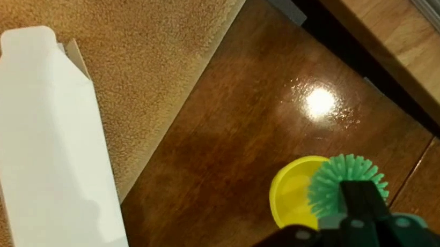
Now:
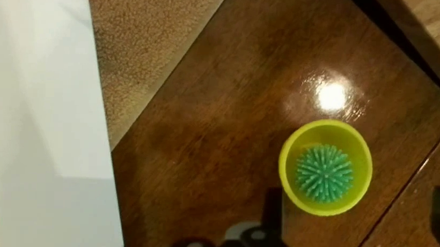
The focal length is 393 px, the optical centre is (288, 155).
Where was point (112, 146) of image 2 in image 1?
[121, 200]
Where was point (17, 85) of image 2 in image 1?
[37, 164]
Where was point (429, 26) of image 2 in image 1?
[400, 56]
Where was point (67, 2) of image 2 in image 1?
[74, 87]
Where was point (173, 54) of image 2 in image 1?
[169, 113]
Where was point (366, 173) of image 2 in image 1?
hidden
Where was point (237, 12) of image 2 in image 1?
[223, 68]
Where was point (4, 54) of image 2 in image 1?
[23, 139]
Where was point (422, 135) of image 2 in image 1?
[399, 162]
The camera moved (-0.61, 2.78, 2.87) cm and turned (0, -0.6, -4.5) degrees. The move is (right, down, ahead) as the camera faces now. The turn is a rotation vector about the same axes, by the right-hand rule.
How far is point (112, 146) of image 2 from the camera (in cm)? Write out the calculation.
Match in image 1: (121, 200)
Lens distortion: small
Without the rotation = (121, 200) rotated by (0, 0.6, 4.5) degrees = (123, 187)
Disparity in y = 187 - 146 = 41 px
Pixels from centre = 187 - 155 = 32 px
Depth = (focal length * move down - pixels from centre * move ahead) / disparity = (393 * 2.78 - 32 * 2.87) / 41 = (1092.54 - 91.84) / 41 = 1000.7 / 41 = 24.4 cm
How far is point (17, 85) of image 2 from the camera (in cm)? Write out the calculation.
Match in image 1: (37, 164)
Lens distortion: small
Without the rotation = (37, 164) rotated by (0, 0.6, 4.5) degrees = (43, 145)
Disparity in y = 145 - 85 = 60 px
Pixels from centre = 145 - 155 = -10 px
Depth = (focal length * move down - pixels from centre * move ahead) / disparity = (393 * 2.78 - (-10) * 2.87) / 60 = (1092.54 - (-28.7)) / 60 = 1121.24 / 60 = 18.7 cm
